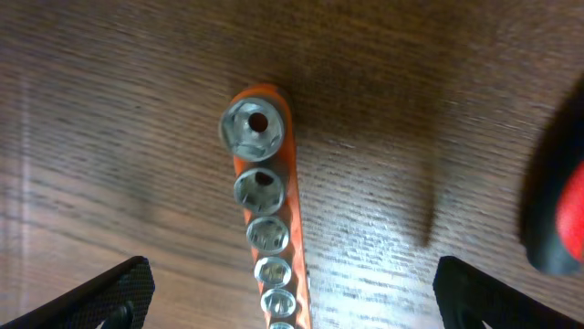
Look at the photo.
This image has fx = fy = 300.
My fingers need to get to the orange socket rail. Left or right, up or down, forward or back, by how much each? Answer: Left by 0.2 inches / up by 2.2 inches / forward by 0.3 inches
